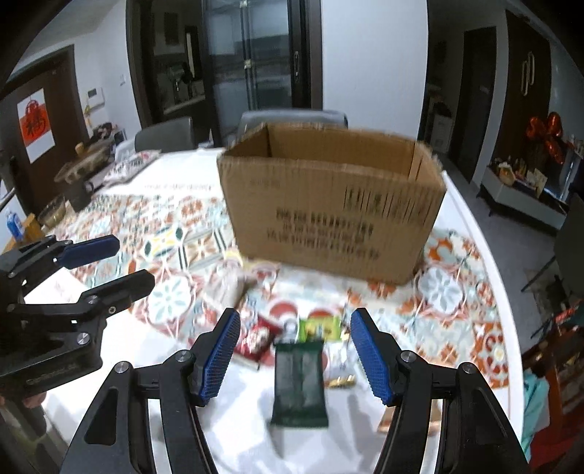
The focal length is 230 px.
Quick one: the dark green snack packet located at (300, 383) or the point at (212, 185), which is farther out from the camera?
It's the point at (212, 185).
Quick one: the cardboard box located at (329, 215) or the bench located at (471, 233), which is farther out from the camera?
It's the bench.
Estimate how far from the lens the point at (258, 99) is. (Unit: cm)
Roughly 125.7 cm from the viewpoint.
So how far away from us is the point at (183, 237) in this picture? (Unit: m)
Estimated at 0.355 m.
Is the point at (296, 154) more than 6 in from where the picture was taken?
Yes.
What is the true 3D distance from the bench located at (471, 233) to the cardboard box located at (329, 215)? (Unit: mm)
I'd say 328 mm.
